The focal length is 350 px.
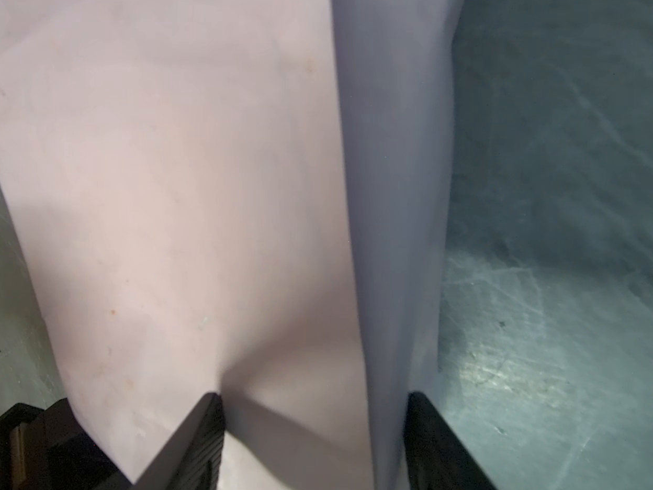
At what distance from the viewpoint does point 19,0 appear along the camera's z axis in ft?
0.247

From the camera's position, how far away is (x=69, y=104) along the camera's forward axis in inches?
3.08

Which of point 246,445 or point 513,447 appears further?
point 513,447

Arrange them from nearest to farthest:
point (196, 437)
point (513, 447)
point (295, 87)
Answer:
point (295, 87) < point (196, 437) < point (513, 447)

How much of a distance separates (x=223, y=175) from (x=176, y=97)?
0.053ft

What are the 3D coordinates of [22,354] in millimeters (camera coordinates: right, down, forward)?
(-301, 100, 346)

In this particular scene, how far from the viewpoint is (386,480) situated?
0.085m

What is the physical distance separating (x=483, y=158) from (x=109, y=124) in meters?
0.115

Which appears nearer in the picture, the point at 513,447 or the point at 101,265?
the point at 101,265

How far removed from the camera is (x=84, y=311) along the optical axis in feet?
0.353

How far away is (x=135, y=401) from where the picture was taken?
0.366 ft

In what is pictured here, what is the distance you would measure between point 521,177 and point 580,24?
45 mm

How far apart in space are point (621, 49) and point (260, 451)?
0.144 m

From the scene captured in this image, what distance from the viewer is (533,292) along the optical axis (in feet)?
0.423

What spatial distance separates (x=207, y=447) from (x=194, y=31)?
0.270 feet

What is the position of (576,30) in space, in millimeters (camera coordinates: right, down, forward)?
(75, -61, 104)

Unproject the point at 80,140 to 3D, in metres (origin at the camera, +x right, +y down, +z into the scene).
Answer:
(-0.059, -0.024, 0.081)

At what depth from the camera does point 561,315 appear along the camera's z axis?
12.7 cm

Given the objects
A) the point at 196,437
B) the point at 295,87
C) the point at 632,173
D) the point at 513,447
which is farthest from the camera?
the point at 513,447

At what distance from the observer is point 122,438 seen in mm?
123

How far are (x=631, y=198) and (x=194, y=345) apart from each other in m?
0.132

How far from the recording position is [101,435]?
129 millimetres

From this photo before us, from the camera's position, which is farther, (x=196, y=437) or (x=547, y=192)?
(x=547, y=192)
